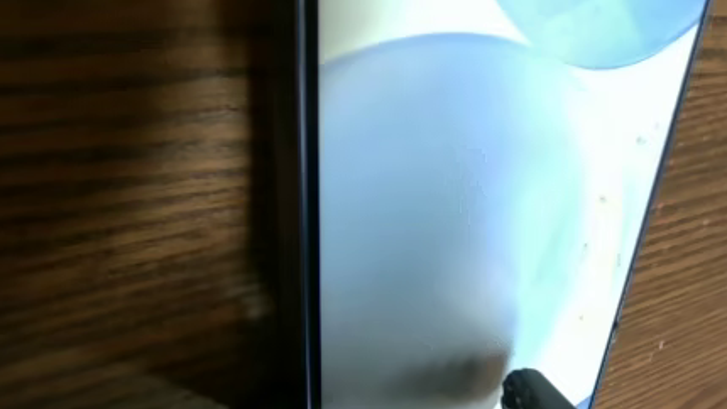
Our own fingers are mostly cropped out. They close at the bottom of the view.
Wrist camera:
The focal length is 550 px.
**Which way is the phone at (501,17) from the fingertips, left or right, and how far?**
0.7 inches to the right

